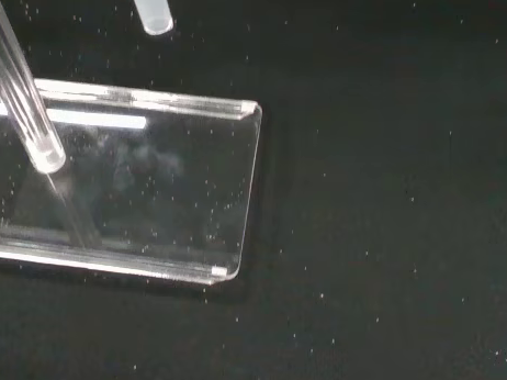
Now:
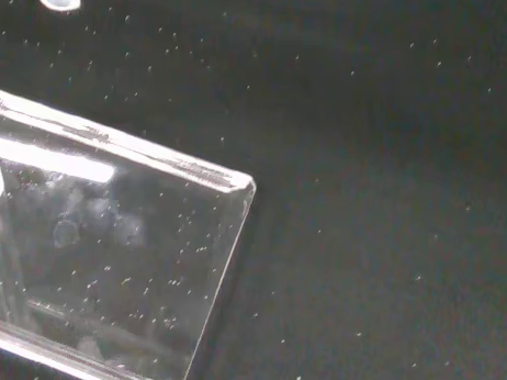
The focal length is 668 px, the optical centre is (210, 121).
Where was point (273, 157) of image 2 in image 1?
[271, 82]
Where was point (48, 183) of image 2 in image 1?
[99, 143]
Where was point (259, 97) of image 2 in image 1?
[250, 34]
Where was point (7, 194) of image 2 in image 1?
[69, 158]
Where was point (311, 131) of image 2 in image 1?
[298, 53]
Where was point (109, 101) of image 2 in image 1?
[128, 66]
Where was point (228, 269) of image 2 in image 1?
[253, 178]
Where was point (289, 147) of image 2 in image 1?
[282, 71]
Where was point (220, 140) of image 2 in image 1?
[225, 78]
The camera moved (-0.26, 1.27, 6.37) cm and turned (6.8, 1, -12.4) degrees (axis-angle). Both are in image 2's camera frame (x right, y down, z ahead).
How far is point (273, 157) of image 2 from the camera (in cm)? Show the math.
Same point in image 1: (271, 82)
Lens distortion: small
Without the rotation = (271, 82) rotated by (-6.8, -1, 12.4) degrees = (258, 174)
Shift in y = 174 - 157 = 17 px
Pixels from centre = 174 - 121 = 53 px
Depth = (focal length * move down - pixels from centre * move ahead) / shift = (668 * 1.27 - 53 * 6.37) / 17 = (848.36 - 337.61) / 17 = 510.75 / 17 = 30.0 cm
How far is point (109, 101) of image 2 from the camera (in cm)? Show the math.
Same point in image 1: (128, 66)
Lens distortion: small
Without the rotation = (128, 66) rotated by (-6.8, -1, 12.4) degrees = (122, 127)
Shift in y = 127 - 101 = 26 px
Pixels from centre = 127 - 121 = 6 px
Depth = (focal length * move down - pixels from centre * move ahead) / shift = (668 * 1.27 - 6 * 6.37) / 26 = (848.36 - 38.22) / 26 = 810.14 / 26 = 31.2 cm
